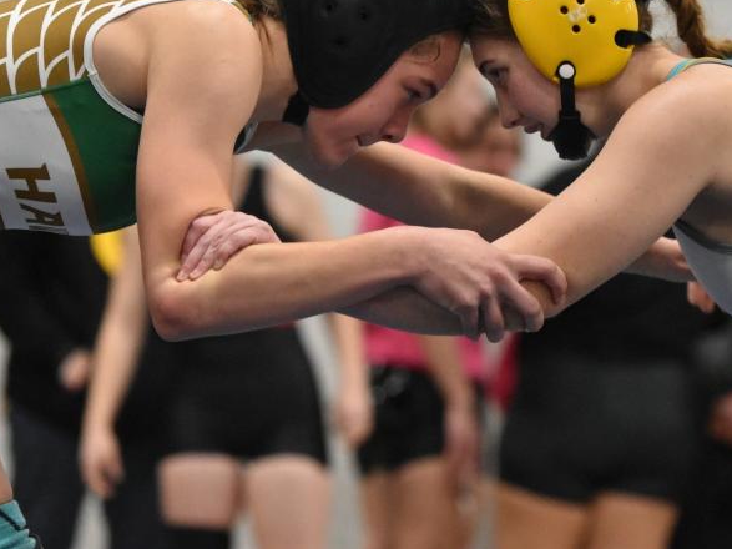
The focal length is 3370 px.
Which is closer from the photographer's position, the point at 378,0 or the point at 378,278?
the point at 378,278

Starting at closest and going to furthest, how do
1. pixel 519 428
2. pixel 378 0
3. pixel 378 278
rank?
pixel 378 278 < pixel 378 0 < pixel 519 428

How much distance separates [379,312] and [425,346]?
18.3ft

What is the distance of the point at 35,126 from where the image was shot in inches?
184

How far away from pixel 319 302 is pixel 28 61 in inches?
26.3

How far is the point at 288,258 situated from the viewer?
4.26 metres

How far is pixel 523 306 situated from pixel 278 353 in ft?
15.9

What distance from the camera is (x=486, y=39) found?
5222mm

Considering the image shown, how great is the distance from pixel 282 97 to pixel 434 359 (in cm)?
492

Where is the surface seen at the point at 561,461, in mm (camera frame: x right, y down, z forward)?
(507, 483, 8719)

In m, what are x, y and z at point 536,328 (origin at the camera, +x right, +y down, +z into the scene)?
(0.22, 0.07, 4.34)

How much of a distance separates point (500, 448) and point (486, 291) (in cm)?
479

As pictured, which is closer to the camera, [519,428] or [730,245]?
[730,245]

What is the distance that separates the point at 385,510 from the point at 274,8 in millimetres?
5656

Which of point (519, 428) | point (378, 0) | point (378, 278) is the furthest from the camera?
point (519, 428)

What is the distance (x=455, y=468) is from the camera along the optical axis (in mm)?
10017

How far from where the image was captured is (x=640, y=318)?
350 inches

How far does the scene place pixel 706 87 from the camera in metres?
4.47

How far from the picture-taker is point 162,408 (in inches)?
392

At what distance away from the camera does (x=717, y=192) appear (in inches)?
179

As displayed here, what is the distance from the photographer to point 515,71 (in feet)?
16.9

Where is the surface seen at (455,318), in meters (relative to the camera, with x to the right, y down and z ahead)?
(0.12, 0.06, 4.43)

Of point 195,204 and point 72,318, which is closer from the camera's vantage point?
point 195,204
